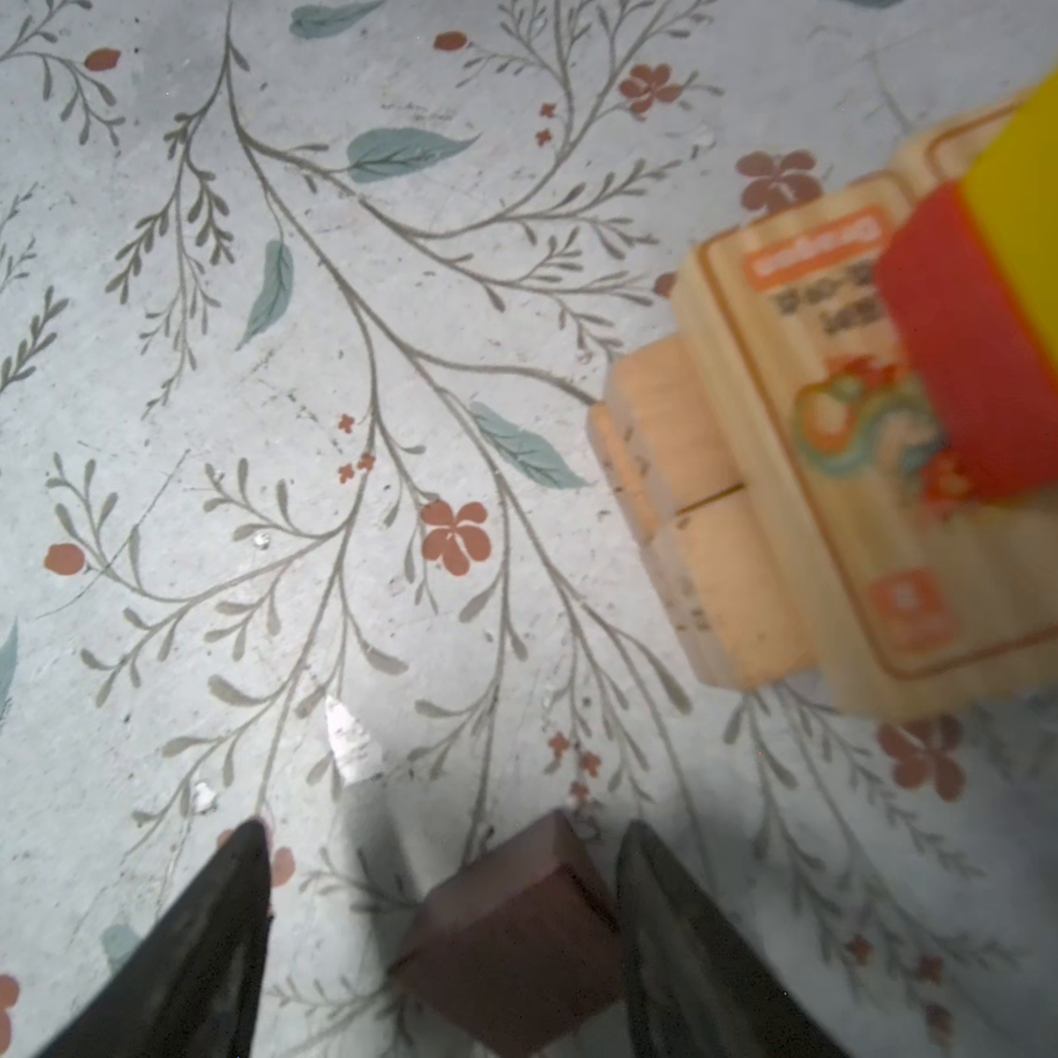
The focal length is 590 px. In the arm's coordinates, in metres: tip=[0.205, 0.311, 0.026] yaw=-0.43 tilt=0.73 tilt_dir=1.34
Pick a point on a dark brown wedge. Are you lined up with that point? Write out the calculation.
Dark brown wedge: at (512, 944)
Spot straight below the gripper: (453, 829)
Error right in the image ~ 0.011 m
Error up in the image ~ -0.012 m
Image right, in the arm's axes = (cos(yaw), sin(yaw)) = (cos(-0.43), sin(-0.43)) = (0.909, -0.417)
Image up, in the arm's axes = (-sin(yaw), cos(yaw)) = (0.417, 0.909)
Move = error right * image right + error up * image up = 0.011 * (0.909, -0.417) + (-0.012) * (0.417, 0.909) = (0.005, -0.015) m
Target = tip + move = (0.205, 0.311) + (0.005, -0.015) = (0.210, 0.296) m
Distance to move = sqrt(0.005**2 + (-0.015)**2) = 0.016 m
Lined up (within 0.02 m)? 0.016 < 0.02, so yes
